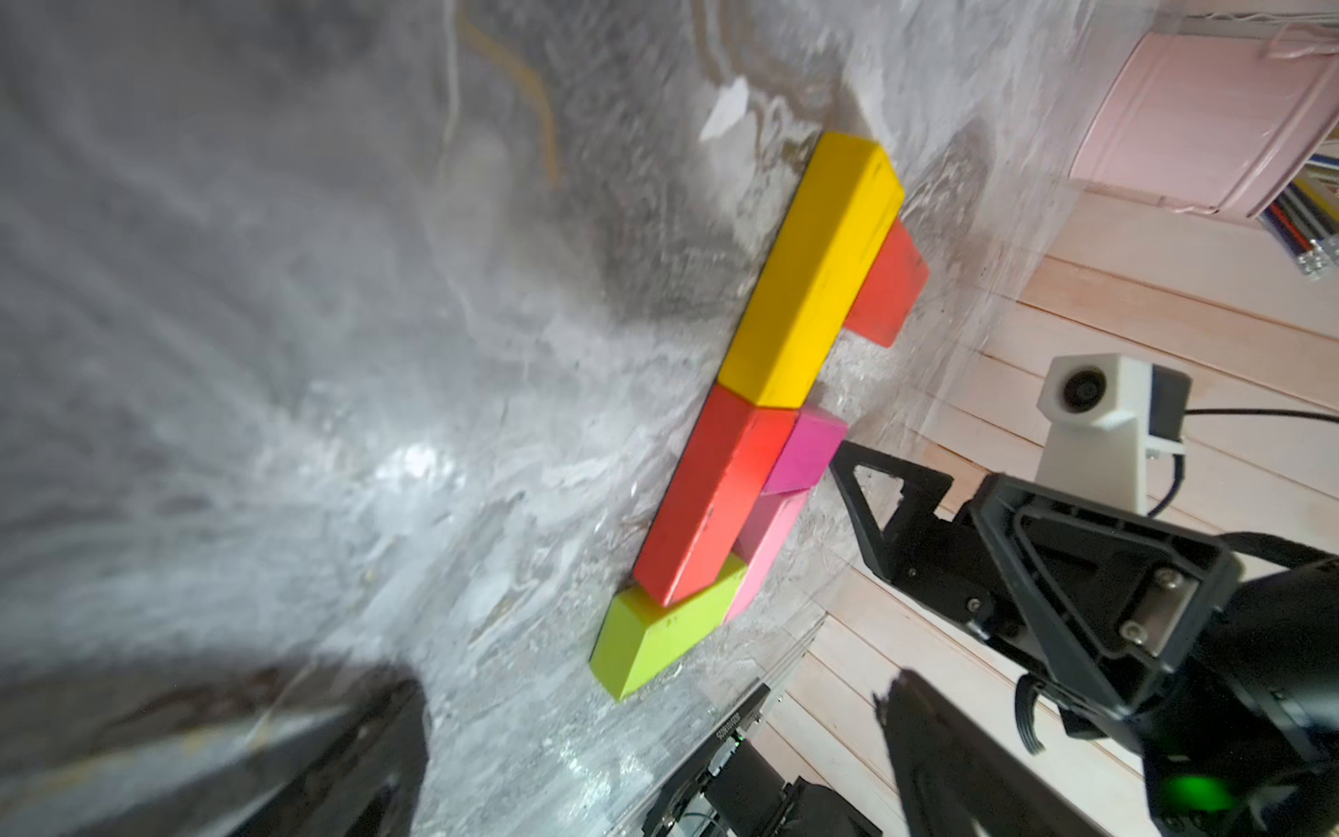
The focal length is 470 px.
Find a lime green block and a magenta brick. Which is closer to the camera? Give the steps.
Lime green block: pixel (648, 635), depth ≈ 13.6 cm
Magenta brick: pixel (820, 431), depth ≈ 16.1 cm
Depths: 13.6 < 16.1
Answer: lime green block
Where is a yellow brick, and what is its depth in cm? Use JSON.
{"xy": [848, 196], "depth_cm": 10.3}
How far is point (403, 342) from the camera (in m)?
0.060
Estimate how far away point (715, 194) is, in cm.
9.0
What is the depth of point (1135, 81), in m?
0.327
